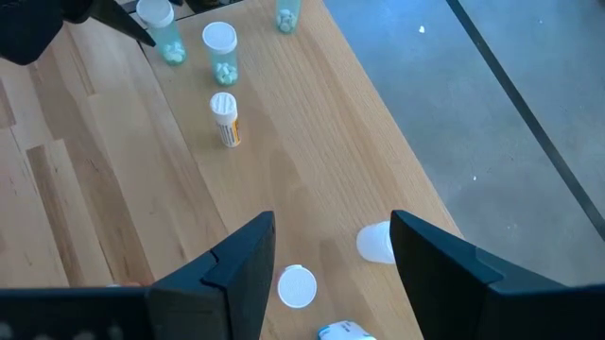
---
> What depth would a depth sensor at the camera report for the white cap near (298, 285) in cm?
20.3
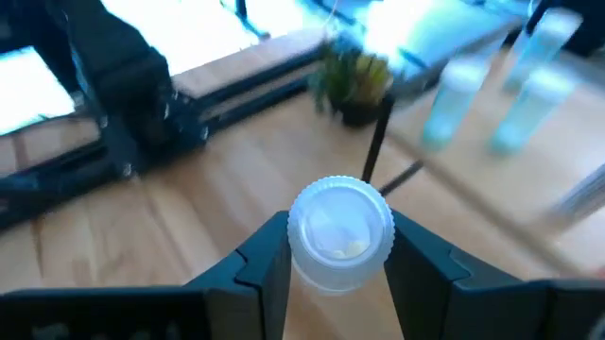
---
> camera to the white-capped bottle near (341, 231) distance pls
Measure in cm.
8.6
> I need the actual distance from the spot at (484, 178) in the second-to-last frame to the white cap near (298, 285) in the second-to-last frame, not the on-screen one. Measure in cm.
151.1
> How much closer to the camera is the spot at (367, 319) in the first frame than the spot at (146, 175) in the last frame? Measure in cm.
13.5
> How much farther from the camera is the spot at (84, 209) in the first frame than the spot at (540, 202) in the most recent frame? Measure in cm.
17.1
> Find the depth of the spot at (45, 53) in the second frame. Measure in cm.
53.6
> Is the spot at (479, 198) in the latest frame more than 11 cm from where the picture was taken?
Yes.
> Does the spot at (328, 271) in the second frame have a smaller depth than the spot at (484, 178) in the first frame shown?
Yes.
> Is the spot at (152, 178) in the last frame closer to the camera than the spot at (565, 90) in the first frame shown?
Yes.
